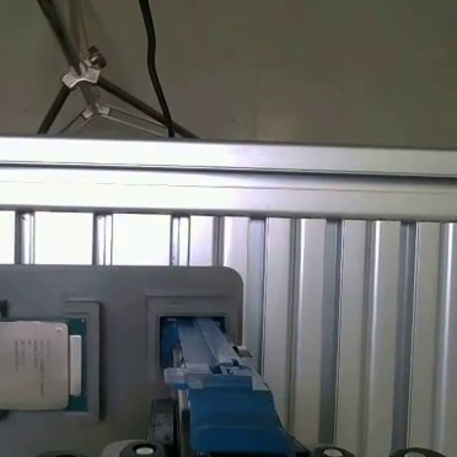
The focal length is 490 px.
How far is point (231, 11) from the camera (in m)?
1.071
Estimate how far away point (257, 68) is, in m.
1.067
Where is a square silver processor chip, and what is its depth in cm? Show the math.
Location: (27, 349)
Edges: (28, 321), (28, 409)
Span in the image = 409 − 321 = 88 px
True span ≈ 4.2 cm
Depth = focal length × true span ÷ span in the image = 490 × 4.2 ÷ 88 = 23.4 cm
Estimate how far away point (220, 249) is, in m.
0.260
